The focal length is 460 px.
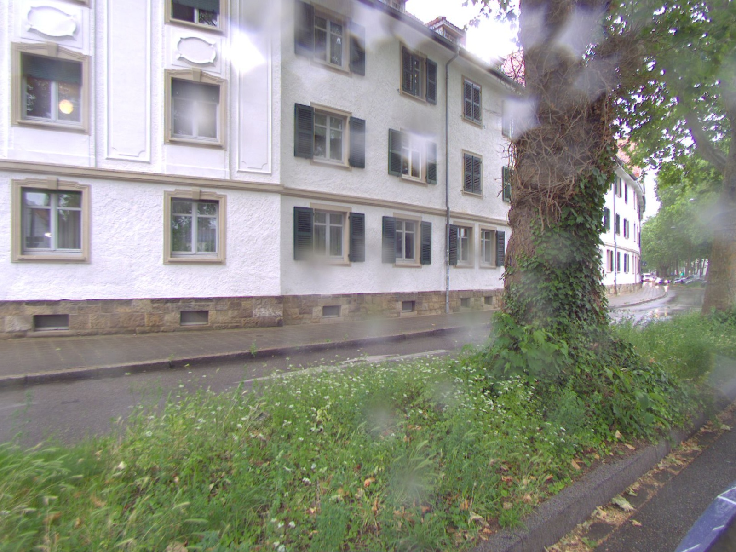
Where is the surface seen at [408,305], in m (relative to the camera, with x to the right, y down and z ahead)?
(1.46, 1.03, 16.50)

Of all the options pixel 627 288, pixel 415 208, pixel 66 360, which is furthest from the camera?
pixel 627 288

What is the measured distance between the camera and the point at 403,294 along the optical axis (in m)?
16.0

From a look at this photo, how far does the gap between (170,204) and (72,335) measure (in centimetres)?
376

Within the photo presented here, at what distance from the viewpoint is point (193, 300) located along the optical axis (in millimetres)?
11766

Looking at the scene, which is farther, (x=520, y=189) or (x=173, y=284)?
(x=173, y=284)

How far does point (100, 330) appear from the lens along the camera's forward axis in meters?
10.9

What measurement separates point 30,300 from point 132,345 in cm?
295

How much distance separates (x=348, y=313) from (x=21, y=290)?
330 inches

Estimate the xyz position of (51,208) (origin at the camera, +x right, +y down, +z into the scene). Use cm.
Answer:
(-748, -155, 1074)

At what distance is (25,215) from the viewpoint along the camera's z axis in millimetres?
10569

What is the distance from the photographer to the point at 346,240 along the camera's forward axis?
47.7ft

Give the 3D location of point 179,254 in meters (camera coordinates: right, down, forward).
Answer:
(-4.92, -0.55, 11.91)

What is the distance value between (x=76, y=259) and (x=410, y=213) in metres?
10.2

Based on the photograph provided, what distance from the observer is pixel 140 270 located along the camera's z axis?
1137 centimetres

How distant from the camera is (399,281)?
1594cm

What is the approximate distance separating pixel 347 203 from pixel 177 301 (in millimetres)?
5815

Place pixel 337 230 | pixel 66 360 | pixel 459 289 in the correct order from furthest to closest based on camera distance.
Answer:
pixel 459 289 → pixel 337 230 → pixel 66 360

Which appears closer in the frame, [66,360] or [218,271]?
[66,360]

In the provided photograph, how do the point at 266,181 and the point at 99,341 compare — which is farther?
the point at 266,181

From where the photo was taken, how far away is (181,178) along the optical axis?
38.2 ft

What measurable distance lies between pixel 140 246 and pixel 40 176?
100 inches

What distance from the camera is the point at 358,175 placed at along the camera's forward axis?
14.7 meters
